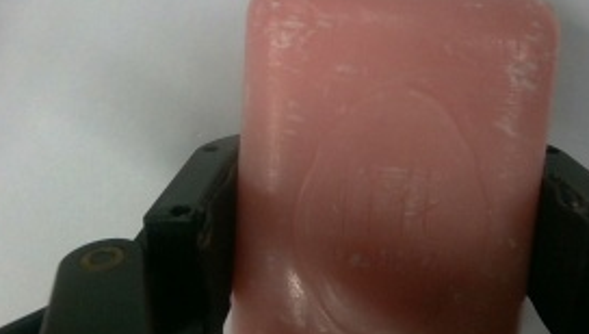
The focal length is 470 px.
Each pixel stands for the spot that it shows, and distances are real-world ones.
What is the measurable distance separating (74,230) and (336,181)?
0.07m

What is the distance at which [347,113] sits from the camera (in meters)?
0.07

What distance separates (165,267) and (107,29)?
0.06 metres

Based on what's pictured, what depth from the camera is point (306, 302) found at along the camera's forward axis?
0.235 feet

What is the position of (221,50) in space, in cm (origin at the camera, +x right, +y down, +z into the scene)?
(-1.6, -2.6, 10.4)

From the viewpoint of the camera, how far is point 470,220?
0.221ft

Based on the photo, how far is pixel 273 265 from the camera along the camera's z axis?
7.2 cm

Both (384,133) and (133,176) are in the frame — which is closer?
(384,133)

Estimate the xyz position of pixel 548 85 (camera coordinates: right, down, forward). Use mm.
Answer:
(37, -12, 66)

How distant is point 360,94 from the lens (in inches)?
2.56

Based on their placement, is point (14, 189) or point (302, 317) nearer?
point (302, 317)

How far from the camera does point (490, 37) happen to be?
0.06 metres

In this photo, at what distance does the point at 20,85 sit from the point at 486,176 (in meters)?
0.10

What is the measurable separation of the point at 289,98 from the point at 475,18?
0.093 ft

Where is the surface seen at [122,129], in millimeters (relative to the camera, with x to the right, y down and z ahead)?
(-39, -9, 108)

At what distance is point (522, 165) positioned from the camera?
0.221 feet

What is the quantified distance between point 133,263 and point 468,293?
0.05 metres

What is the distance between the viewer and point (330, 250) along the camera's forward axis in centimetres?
6.9

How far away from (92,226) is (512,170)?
93 millimetres

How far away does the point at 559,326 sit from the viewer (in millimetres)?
70

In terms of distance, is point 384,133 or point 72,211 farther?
point 72,211
